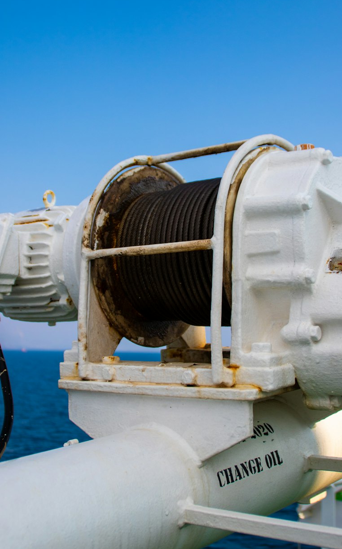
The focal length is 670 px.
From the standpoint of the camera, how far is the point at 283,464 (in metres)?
3.59

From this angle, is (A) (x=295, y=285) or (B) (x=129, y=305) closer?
(A) (x=295, y=285)

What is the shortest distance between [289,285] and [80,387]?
124 cm

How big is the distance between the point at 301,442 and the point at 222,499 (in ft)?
2.48

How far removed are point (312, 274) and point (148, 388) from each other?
3.17 ft

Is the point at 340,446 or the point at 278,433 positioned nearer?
the point at 278,433

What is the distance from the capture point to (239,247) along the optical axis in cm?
317

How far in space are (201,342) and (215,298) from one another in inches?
65.4

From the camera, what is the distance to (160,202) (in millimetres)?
3783

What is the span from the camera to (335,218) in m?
3.35

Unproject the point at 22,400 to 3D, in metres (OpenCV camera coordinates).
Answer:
(-13.88, 11.76, 62.98)

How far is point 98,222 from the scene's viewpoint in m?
3.72

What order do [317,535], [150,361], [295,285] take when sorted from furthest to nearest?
[150,361], [295,285], [317,535]

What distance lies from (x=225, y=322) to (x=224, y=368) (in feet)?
2.46

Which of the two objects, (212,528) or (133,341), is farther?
(133,341)

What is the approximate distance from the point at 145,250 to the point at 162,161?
0.87 m

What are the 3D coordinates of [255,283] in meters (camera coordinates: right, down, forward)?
(0.40, 0.04, 3.18)

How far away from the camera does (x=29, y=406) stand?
56328 mm

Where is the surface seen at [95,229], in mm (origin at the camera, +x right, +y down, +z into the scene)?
(-418, -249, 3705)

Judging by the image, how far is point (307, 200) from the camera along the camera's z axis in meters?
3.09

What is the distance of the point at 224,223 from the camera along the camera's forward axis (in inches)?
125

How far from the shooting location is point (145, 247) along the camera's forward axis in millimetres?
3348

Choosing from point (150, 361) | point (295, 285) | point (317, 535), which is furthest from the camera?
point (150, 361)
